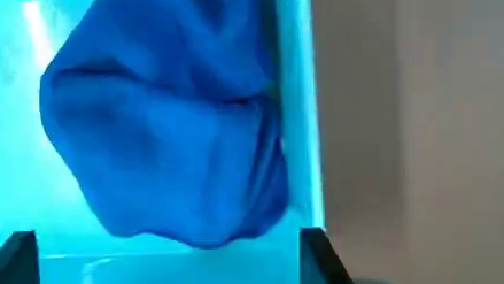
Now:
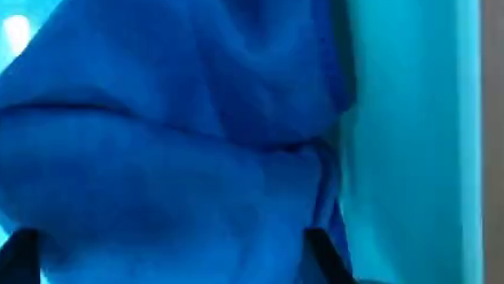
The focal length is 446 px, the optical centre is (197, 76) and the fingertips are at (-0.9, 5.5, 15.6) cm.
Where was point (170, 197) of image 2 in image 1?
[163, 132]
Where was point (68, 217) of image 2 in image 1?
[100, 147]
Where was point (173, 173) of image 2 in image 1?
[164, 117]
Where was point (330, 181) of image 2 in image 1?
[270, 125]
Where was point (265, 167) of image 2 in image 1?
[225, 115]
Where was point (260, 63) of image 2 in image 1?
[221, 47]
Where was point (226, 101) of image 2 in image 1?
[198, 71]
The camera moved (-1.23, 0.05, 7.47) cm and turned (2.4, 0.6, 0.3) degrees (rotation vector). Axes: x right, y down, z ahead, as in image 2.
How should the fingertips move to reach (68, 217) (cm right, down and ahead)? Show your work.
In image 1: (100, 147)
Lens distortion: small
With the camera's turn undone = (100, 147) rotated by (-2.4, -0.6, -0.3) degrees = (95, 167)
Parallax in y = 167 - 217 = -50 px
Pixels from centre = 167 - 76 = 91 px
Depth = (focal length * move down - pixels from centre * move ahead) / parallax = (446 * 0.05 - 91 * 7.47) / (-50) = (22.3 - 679.77) / (-50) = -657.47 / (-50) = 13.1 cm
Right of the camera = (x - centre x) * depth / focal length = (68 - 197) * 13.1 / 446 = -3.8 cm
Down from the camera = (y - centre y) * depth / focal length = (217 - 76) * 13.1 / 446 = 4.1 cm
Offset = (right, down, depth) - fingertips = (-3.8, 4.1, 13.1) - (-0.9, 5.5, 15.6) = (-2.9, -1.4, -2.5) cm
Is that point where the fingertips would close? maybe
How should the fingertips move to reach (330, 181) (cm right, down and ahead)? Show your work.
In image 1: (270, 125)
Lens distortion: small
With the camera's turn undone = (270, 125) rotated by (-2.4, -0.6, -0.3) degrees = (266, 144)
Parallax in x = 266 - 330 = -64 px
Pixels from centre = 266 - 197 = 69 px
Depth = (focal length * move right - pixels from centre * move ahead) / parallax = (446 * (-1.23) - 69 * 7.47) / (-64) = (-548.58 - 515.43) / (-64) = -1064.01 / (-64) = 16.6 cm
Right of the camera = (x - centre x) * depth / focal length = (330 - 197) * 16.6 / 446 = 5.0 cm
Down from the camera = (y - centre y) * depth / focal length = (181 - 76) * 16.6 / 446 = 3.9 cm
Offset = (right, down, depth) - fingertips = (5.0, 3.9, 16.6) - (-0.9, 5.5, 15.6) = (5.9, -1.6, 1.0) cm
Is that point where the fingertips would close? no
